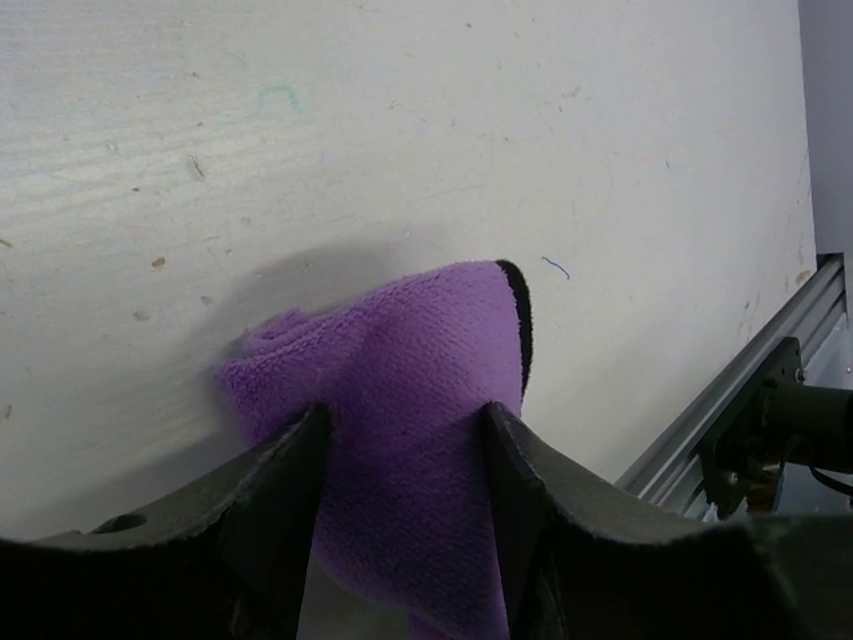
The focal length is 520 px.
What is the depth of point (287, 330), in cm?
16.1
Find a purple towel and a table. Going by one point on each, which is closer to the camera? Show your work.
Purple towel: pixel (413, 388), depth ~ 13.9 cm
Table: pixel (400, 107), depth ~ 19.4 cm
Comparison: 13.9 < 19.4
Closer to the camera: purple towel
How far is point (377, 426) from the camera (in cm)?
14.0
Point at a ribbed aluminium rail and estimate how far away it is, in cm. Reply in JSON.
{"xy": [681, 443], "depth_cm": 35.2}
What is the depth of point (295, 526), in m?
0.10
